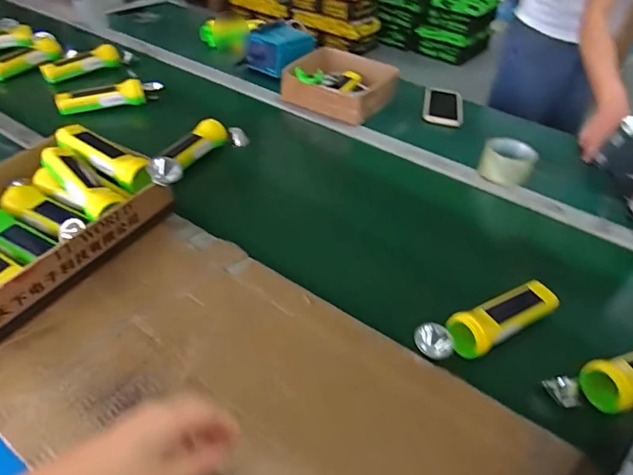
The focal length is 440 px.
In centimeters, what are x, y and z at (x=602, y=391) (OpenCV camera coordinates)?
(31.3, 16.9, 48.6)

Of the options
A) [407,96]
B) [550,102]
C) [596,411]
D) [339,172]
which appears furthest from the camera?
[550,102]

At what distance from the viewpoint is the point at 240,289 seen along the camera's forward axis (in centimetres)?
59.0

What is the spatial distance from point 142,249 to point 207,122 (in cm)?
29.6

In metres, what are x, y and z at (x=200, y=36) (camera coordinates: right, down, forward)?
(-0.323, -0.558, 1.230)

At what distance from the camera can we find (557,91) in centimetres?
135.8

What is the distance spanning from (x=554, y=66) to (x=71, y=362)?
1410mm

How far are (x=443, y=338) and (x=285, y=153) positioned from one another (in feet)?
1.699

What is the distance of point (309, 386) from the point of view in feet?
1.755

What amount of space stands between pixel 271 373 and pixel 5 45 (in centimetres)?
108.0

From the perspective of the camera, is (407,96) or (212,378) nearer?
(212,378)

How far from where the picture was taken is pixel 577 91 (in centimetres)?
133.7

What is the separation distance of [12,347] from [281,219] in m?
0.552

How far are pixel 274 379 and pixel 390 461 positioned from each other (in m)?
0.159

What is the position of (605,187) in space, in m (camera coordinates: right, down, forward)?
(0.579, -0.100, 0.890)

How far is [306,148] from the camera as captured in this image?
92.2 cm

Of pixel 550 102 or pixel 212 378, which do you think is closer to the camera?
pixel 212 378

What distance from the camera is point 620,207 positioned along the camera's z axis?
2.592 ft

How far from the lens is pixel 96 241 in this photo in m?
0.566

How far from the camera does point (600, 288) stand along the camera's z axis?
0.790m

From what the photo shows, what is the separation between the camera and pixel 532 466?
45.1cm

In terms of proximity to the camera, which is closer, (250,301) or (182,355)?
(182,355)

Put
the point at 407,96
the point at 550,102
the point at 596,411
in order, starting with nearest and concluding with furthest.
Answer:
the point at 596,411 < the point at 407,96 < the point at 550,102
